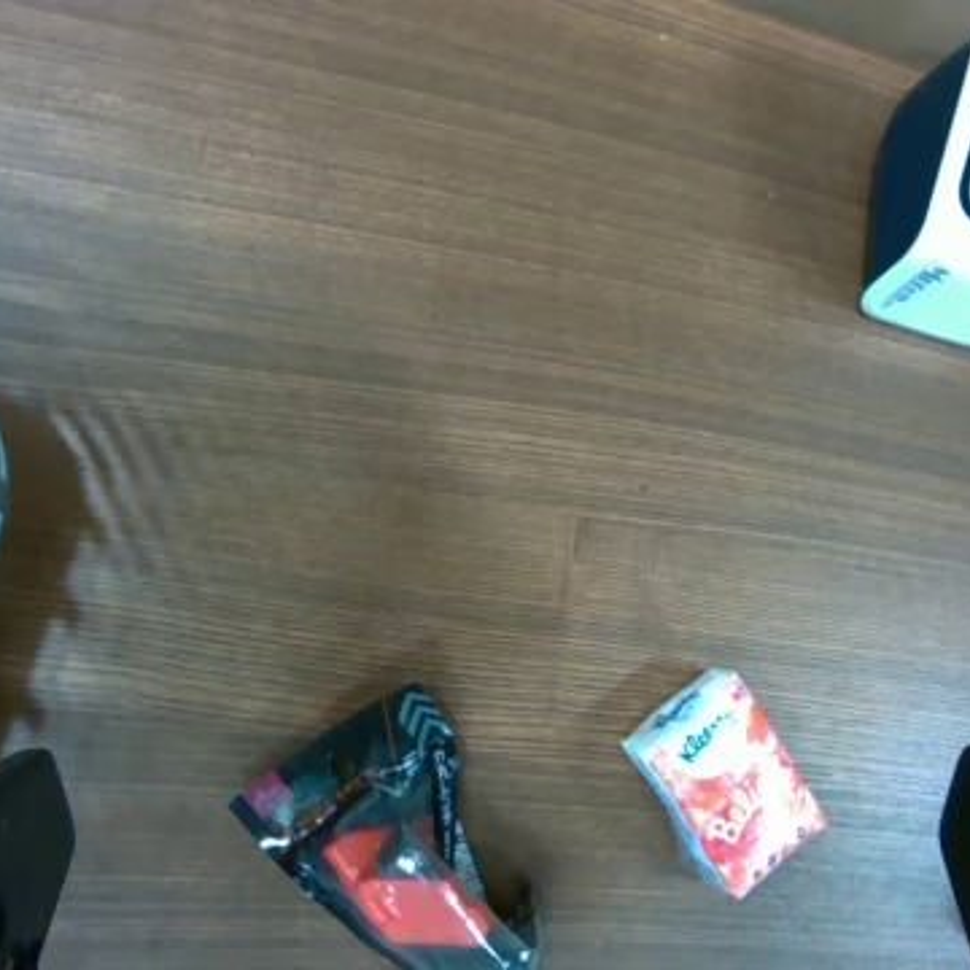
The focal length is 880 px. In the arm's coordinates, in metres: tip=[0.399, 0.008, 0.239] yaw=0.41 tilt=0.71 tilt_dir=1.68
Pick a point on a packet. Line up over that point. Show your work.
Packet: pixel (709, 755)
Where the gripper would land: (342, 711)
Gap right in the image ≈ 0.138 m
Gap up in the image ≈ -0.015 m
Image right, in the arm's axes = (cos(yaw), sin(yaw)) = (cos(0.41), sin(0.41)) = (0.917, 0.399)
Image up, in the arm's axes = (-sin(yaw), cos(yaw)) = (-0.399, 0.917)
Move = gap right × image right + gap up × image up = 0.138 × (0.917, 0.399) + (-0.015) × (-0.399, 0.917) = (0.133, 0.041) m
New position = tip + move = (0.399, 0.008) + (0.133, 0.041) = (0.532, 0.049) m
Distance to move = √(0.133² + 0.041²) = 0.139 m
Lined up before moving (within 0.02 m)? 0.139 ≥ 0.02, so no
